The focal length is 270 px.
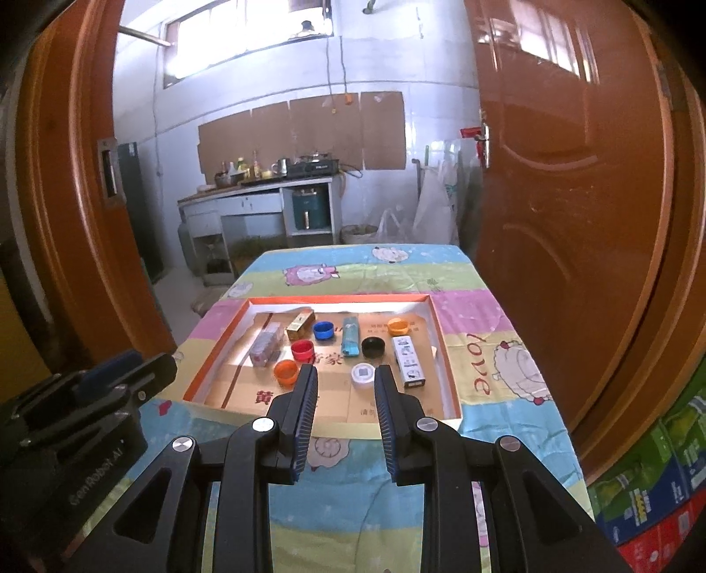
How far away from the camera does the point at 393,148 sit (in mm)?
1860

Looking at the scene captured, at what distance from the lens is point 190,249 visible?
2083 mm

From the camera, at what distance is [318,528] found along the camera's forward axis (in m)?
0.167

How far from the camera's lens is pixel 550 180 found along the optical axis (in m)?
0.499

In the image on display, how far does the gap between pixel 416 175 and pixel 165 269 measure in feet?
8.880

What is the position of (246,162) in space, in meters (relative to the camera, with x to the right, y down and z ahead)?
(-0.866, -1.187, 1.988)

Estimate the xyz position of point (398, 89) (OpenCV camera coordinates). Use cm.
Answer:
(38.8, -163.5, 159.8)

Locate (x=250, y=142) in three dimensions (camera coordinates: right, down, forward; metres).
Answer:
(-0.821, -1.343, 1.901)

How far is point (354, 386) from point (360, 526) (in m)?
0.162

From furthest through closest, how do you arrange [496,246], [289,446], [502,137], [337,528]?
1. [496,246]
2. [502,137]
3. [337,528]
4. [289,446]

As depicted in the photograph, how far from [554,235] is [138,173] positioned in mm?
3144

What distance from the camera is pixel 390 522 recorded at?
0.168 m

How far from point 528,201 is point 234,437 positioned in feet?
2.830

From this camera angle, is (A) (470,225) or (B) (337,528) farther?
(A) (470,225)

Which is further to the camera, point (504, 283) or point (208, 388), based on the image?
point (504, 283)

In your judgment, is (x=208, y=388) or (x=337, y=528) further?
(x=208, y=388)

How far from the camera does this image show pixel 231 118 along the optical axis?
5.873ft

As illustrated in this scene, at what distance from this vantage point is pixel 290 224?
181.6cm

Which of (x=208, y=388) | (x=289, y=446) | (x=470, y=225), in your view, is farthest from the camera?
(x=470, y=225)

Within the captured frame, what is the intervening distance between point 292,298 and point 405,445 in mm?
381

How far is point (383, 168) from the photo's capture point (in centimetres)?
194.6

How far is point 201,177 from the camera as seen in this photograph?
6.805ft

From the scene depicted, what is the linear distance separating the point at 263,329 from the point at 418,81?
218.7cm
